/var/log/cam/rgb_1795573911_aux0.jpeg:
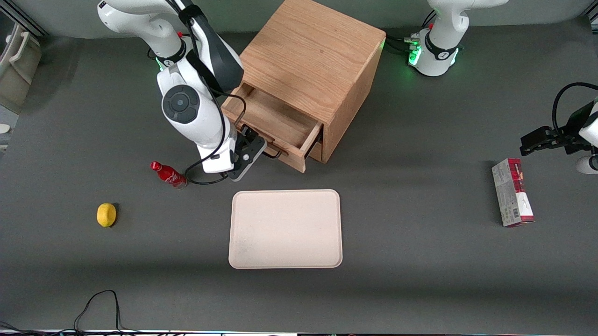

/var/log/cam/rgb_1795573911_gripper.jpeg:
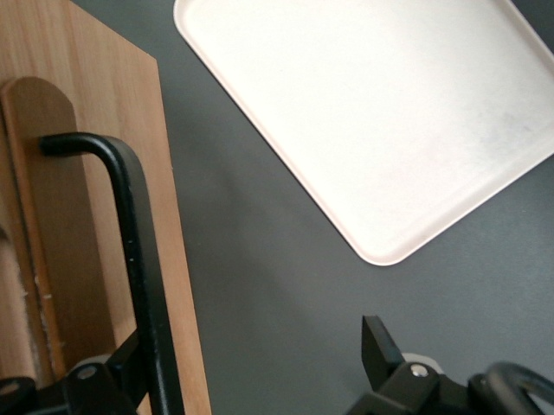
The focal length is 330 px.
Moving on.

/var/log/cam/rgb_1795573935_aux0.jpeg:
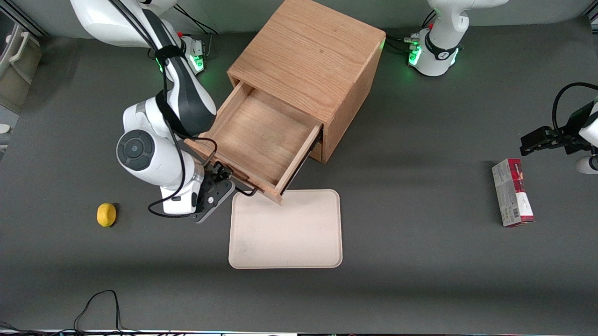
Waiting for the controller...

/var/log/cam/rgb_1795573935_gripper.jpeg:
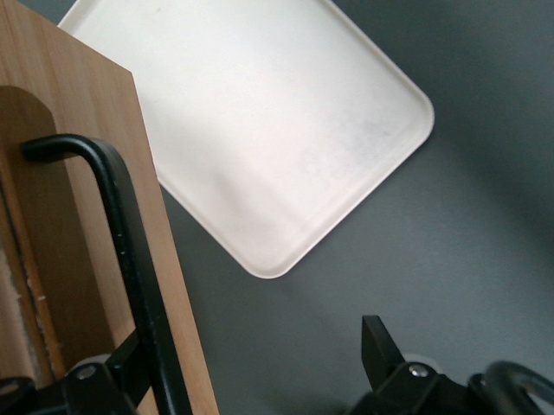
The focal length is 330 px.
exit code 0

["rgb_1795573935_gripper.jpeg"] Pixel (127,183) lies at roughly 12.4 cm from the camera.
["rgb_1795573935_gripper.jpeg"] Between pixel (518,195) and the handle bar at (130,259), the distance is 39.1 cm.
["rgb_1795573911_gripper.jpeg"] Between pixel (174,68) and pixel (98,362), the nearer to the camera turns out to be pixel (98,362).
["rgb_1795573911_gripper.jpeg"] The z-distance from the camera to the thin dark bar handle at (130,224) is 11.5 cm.
